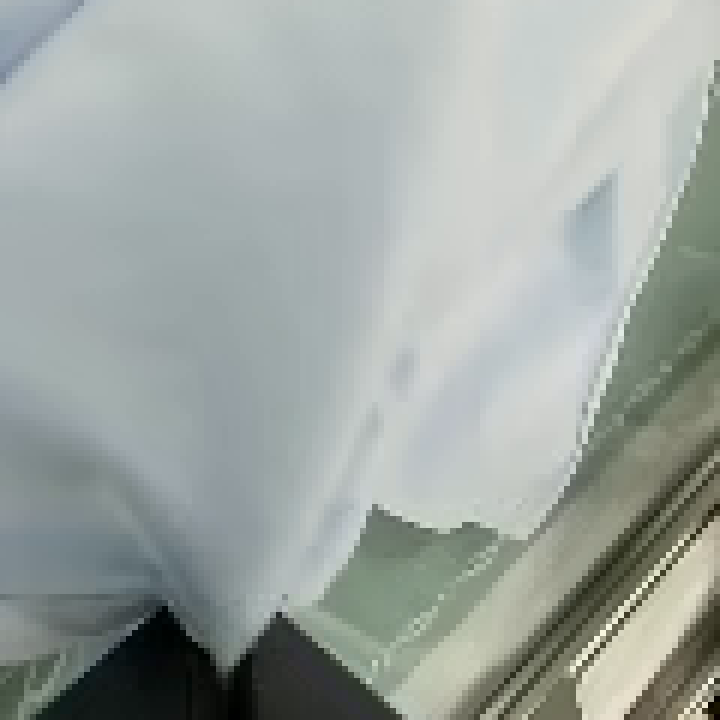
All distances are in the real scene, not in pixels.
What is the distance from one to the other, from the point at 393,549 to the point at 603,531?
0.149m

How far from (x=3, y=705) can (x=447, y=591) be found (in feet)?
0.619

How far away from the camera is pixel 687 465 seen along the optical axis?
23.51 inches

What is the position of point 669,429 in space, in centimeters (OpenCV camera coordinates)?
(12.0, 2.7, 57.1)

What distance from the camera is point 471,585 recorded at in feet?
1.570

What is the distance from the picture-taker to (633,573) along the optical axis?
57.5 cm

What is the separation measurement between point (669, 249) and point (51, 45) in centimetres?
30.9

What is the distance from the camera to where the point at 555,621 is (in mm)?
545

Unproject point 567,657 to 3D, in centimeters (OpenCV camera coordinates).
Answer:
(7.8, 11.2, 54.6)

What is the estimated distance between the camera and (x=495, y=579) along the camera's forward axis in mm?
491

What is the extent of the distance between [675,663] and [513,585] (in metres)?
0.190

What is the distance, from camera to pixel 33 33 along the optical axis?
24.5 centimetres

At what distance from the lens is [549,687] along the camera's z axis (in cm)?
53.8

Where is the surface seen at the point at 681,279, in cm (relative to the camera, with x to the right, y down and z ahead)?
(11.4, -2.9, 52.9)

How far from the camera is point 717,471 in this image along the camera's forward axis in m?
0.608

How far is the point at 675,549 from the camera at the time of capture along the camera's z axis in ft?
1.927
